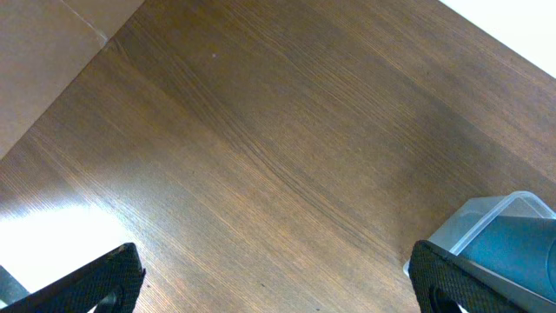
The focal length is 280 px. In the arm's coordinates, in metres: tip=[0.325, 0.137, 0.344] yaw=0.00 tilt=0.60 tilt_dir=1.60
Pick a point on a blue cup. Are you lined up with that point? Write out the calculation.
Blue cup: pixel (521, 252)
Spot straight below the gripper: (282, 210)
Offset right in the picture ~ 0.249 m
Offset up in the picture ~ -0.036 m
Picture right, in the arm's axes = (cos(yaw), sin(yaw)) = (cos(0.00), sin(0.00)) = (1.000, 0.000)
Picture up, in the arm's axes = (-sin(yaw), cos(yaw)) = (0.000, 1.000)
Move = offset right * picture right + offset up * picture up = 0.249 * (1.000, 0.000) + (-0.036) * (0.000, 1.000) = (0.249, -0.036) m
New position = tip + move = (0.325, 0.137) + (0.249, -0.036) = (0.574, 0.101) m
Length of the move = sqrt(0.249**2 + (-0.036)**2) = 0.252 m
Lined up (within 0.02 m)? 0.252 >= 0.02, so no
